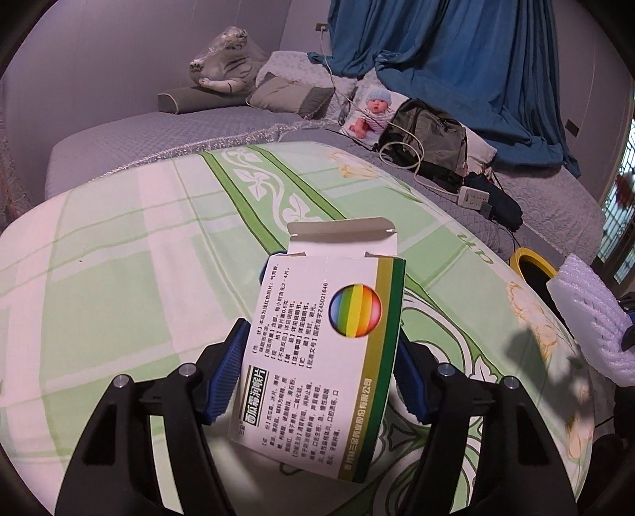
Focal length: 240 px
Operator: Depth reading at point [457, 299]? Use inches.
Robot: 8.1in
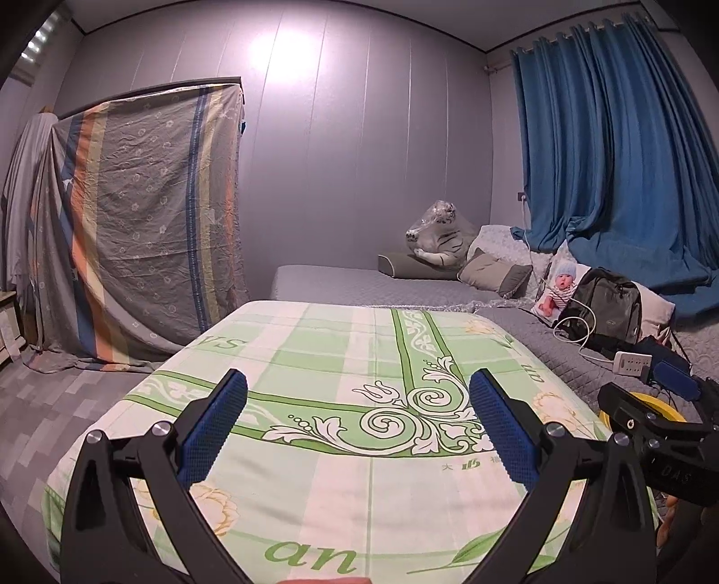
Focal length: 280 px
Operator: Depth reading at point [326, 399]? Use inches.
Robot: 14.1in
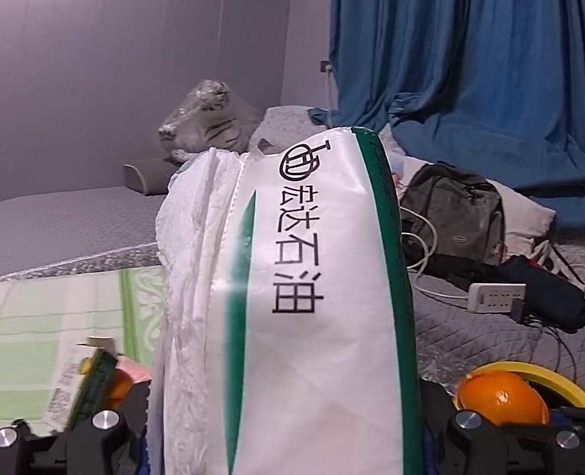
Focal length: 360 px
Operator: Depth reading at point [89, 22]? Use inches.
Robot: 56.4in
